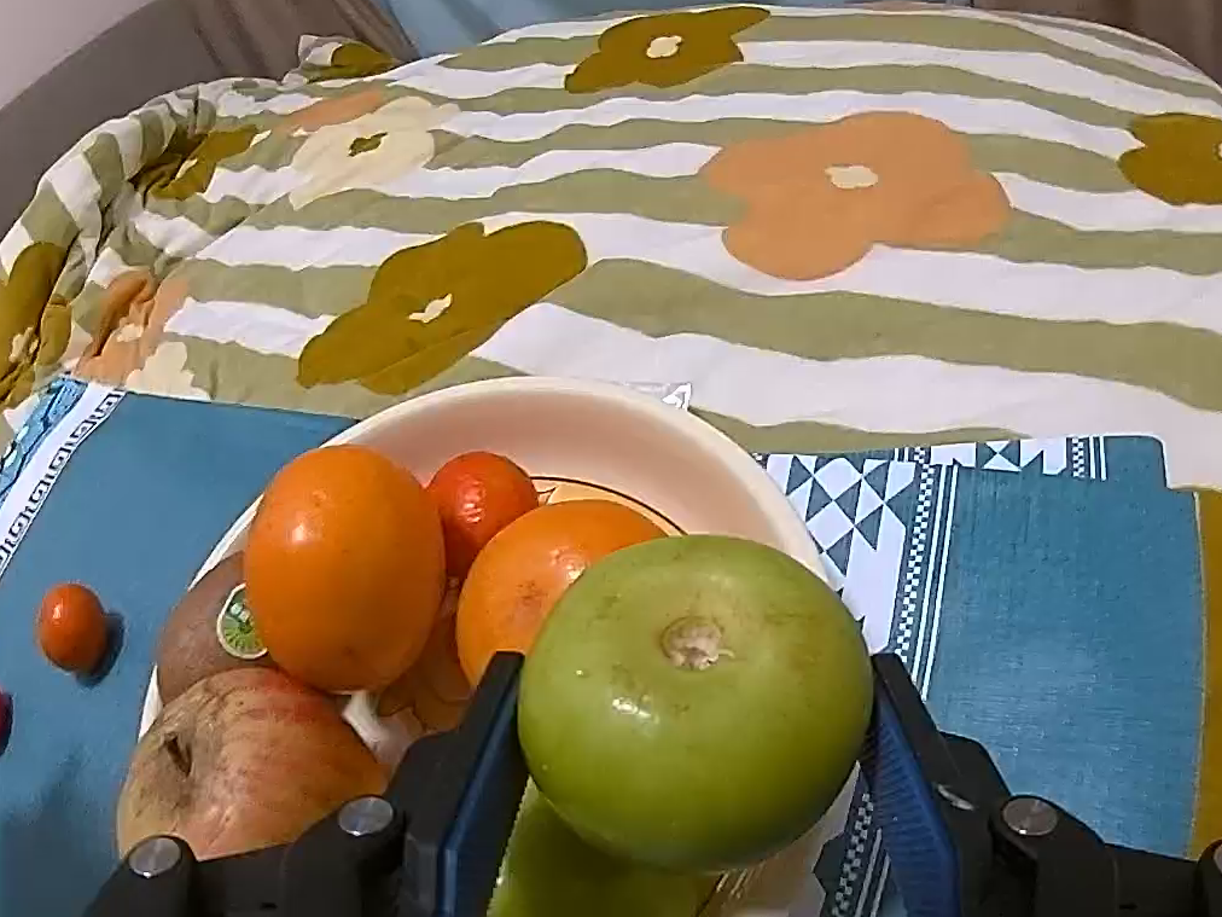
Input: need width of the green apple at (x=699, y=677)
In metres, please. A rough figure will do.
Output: 0.05 metres
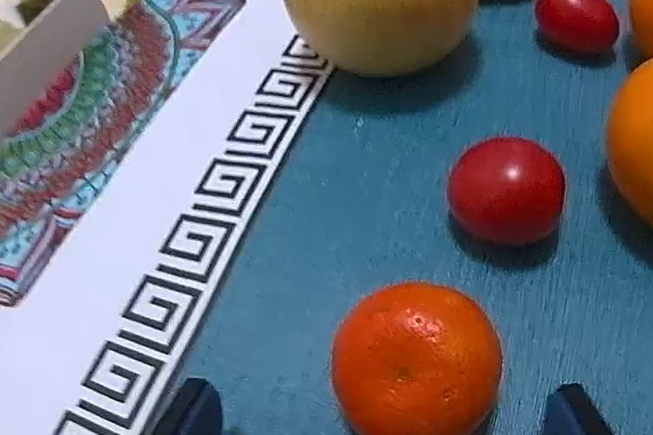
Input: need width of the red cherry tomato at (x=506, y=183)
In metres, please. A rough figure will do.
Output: 0.03 metres
